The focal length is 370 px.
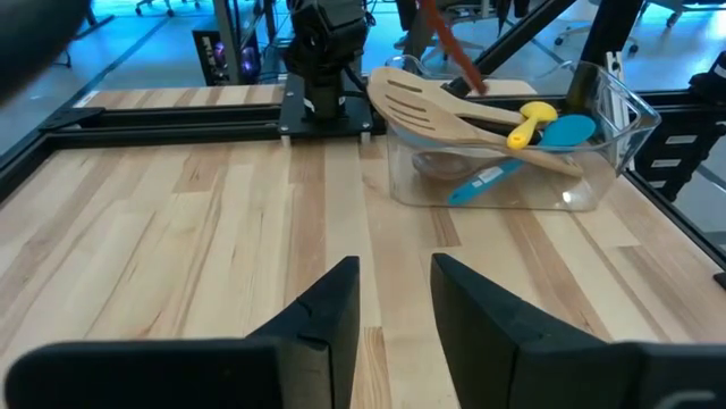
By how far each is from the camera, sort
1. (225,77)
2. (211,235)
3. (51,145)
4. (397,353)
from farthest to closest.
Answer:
1. (225,77)
2. (51,145)
3. (211,235)
4. (397,353)

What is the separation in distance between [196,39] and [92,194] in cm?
210.5

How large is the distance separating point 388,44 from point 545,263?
287.2 cm

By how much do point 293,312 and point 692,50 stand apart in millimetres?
4212

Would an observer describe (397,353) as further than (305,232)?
No

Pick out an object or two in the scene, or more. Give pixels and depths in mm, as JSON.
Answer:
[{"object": "slotted wooden turner", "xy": [414, 101], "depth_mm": 325}, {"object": "blue silicone spoon", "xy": [567, 132], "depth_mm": 423}]

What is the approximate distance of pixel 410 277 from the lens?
32.7 cm

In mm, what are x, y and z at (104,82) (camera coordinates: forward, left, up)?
(2672, 1914, 924)

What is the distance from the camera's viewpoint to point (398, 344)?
0.28 m

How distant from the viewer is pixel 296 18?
1.379 feet

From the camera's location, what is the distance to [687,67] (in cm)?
274.4

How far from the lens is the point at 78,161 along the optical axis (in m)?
0.46

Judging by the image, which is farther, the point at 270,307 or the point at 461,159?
the point at 461,159

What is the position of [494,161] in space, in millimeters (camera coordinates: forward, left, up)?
(396, -139, 50)

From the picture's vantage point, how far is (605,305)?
1.002 feet

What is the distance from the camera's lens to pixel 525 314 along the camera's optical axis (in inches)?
2.70

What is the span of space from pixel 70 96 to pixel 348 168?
9.618ft

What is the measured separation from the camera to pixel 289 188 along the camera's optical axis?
0.42 metres
